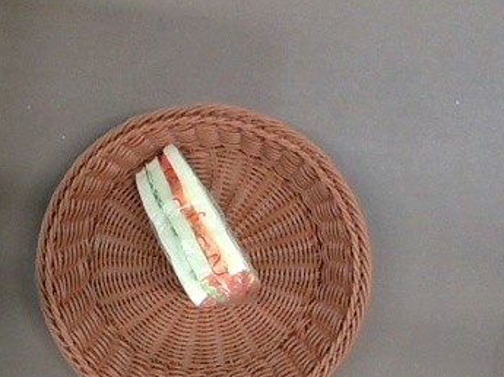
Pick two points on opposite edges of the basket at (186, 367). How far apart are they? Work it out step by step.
Actual size ≈ 29.3 cm
Opposite edges: (37, 266), (370, 266)
Size in pixels = 370 - 37 = 333 px
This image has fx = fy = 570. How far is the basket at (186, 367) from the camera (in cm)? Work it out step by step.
Depth = focal length · actual size / size in pixels = 570 · 29.3 / 333 = 50.2 cm
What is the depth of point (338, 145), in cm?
53.6
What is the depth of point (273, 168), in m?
0.528
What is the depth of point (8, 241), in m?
0.551
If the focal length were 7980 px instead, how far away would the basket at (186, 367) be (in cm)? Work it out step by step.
Depth = focal length · actual size / size in pixels = 7980 · 29.3 / 333 = 702.1 cm
